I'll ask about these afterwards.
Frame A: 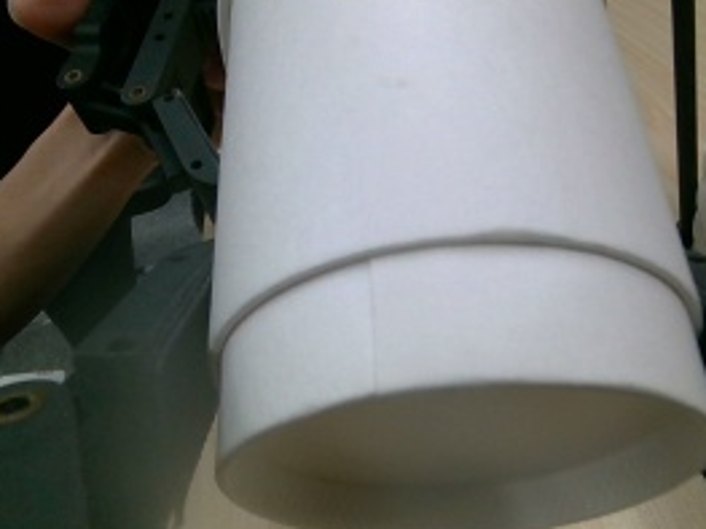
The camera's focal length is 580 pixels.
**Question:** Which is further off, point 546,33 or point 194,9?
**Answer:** point 194,9

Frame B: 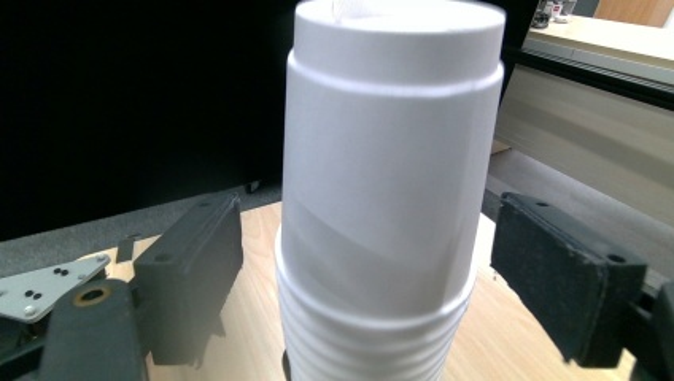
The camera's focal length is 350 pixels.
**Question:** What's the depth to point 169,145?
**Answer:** 120.5cm

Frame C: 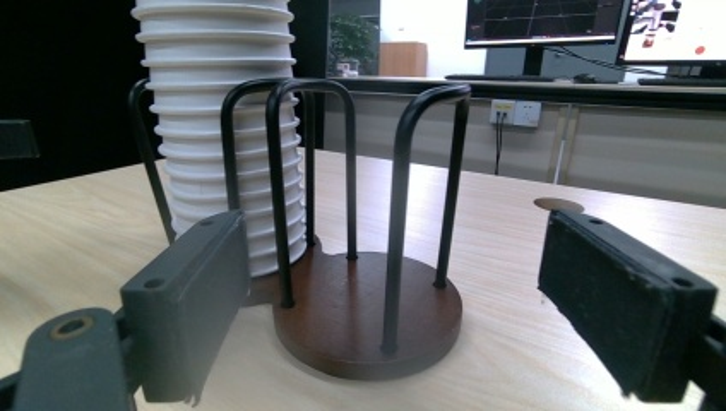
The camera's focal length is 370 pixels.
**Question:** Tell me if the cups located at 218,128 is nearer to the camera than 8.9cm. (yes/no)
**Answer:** no

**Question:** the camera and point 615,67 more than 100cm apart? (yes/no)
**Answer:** yes

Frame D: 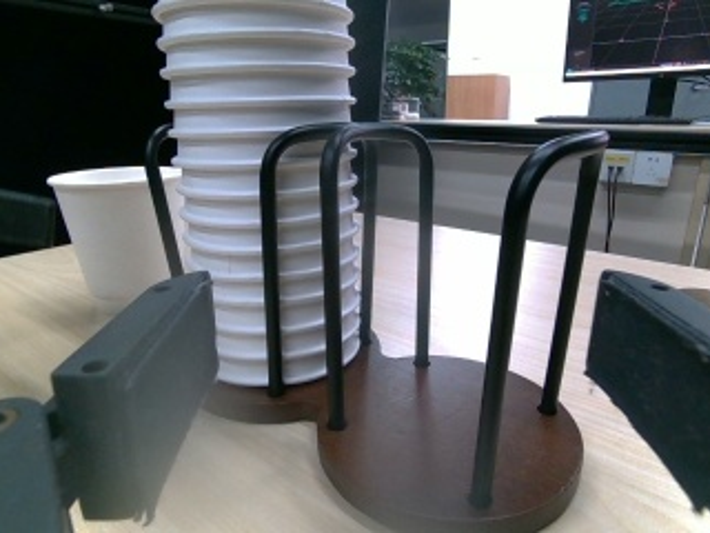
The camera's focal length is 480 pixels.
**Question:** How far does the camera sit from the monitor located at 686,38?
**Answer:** 141.7cm

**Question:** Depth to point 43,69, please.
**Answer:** 109.6cm

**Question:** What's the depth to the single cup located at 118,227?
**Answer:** 31.3cm

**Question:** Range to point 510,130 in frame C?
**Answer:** 138.7cm

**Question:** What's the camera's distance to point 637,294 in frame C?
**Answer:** 6.8cm

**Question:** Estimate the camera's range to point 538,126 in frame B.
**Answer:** 142.0cm

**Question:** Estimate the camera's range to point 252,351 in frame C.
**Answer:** 18.7cm

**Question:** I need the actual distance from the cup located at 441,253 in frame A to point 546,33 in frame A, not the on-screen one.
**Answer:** 3.2cm

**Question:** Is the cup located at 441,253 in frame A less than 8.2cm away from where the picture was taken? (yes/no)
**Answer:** yes

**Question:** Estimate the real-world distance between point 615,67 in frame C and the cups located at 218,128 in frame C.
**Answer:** 170.5cm

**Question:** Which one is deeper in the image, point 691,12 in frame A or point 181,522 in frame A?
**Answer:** point 181,522 in frame A

